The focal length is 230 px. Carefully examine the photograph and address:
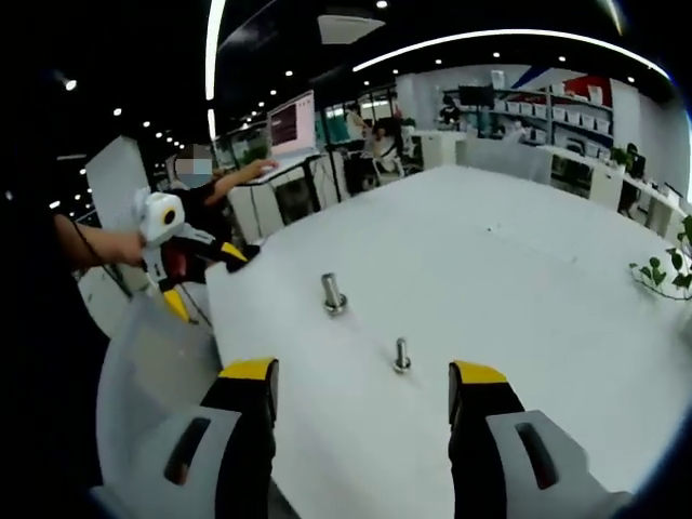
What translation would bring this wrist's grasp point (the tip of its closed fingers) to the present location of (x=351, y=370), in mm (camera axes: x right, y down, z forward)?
(-7, 67, 135)

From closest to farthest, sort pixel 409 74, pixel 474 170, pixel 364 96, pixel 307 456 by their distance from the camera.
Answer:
pixel 307 456 < pixel 474 170 < pixel 409 74 < pixel 364 96

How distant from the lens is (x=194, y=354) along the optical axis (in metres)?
0.279

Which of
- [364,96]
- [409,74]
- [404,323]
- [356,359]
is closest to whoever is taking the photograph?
[356,359]

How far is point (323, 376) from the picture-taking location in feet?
0.848

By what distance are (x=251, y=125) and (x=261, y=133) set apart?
0.305m

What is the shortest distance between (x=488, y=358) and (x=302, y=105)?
34.62 inches

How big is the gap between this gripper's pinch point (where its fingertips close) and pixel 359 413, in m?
0.130

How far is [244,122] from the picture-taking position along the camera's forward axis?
140.93 inches

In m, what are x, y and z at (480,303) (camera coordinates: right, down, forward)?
(0.188, 0.057, 0.303)

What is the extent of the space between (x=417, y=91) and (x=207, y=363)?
14.770 ft

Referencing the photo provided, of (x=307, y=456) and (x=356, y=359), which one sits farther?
(x=356, y=359)

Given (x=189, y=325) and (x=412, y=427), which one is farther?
(x=189, y=325)

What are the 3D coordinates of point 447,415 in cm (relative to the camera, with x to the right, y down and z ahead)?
(9.6, 15.6, 18.6)

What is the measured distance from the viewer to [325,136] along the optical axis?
1711mm

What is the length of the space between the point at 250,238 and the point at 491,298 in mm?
2331

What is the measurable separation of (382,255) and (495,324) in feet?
0.847

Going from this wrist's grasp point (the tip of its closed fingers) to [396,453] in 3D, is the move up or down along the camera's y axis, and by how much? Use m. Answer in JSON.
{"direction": "down", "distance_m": 0.122}

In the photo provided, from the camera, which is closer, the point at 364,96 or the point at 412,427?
the point at 412,427

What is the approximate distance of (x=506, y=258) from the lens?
1.217ft

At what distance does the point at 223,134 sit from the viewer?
11.491 feet

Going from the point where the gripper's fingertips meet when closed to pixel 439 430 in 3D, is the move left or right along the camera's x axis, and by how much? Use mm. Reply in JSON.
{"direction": "right", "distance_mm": 81}

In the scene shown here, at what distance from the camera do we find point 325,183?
2.292m

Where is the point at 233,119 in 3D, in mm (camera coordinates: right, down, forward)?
(-2431, -2908, 3441)

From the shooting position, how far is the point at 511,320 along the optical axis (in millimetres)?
261

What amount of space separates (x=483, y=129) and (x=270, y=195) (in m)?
3.260

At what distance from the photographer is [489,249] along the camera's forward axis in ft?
1.335
